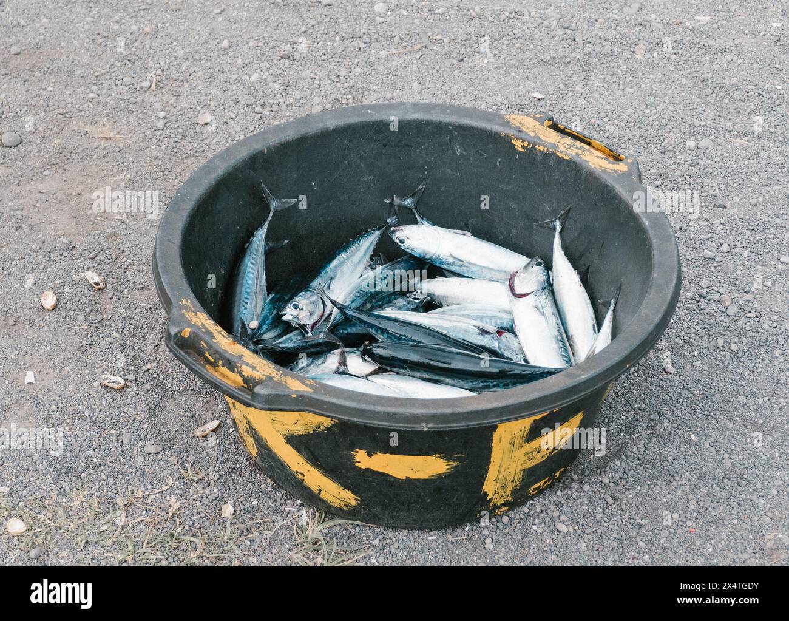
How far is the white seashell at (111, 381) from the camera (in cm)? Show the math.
Endpoints: (99, 378), (125, 385)
Real size ≈ 10.7 cm
Apparent size = √((125 - 99)² + (385 - 378)²) = 27 px
Focal length ≈ 750 px
Depth = focal length · real size / apparent size = 750 · 10.7 / 27 = 297.2 cm
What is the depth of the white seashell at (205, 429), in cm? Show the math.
Endpoints: (195, 436), (220, 423)
Real size ≈ 10.8 cm
Apparent size = √((220 - 195)² + (436 - 423)²) = 28 px
Depth = focal length · real size / apparent size = 750 · 10.8 / 28 = 289.3 cm
